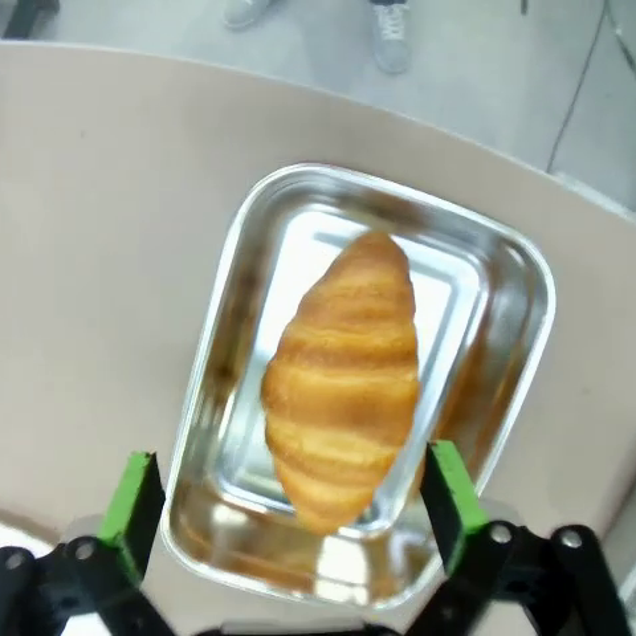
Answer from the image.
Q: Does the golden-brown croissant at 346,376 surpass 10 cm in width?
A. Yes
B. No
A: B
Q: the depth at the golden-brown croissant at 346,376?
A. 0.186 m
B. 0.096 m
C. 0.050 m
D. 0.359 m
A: A
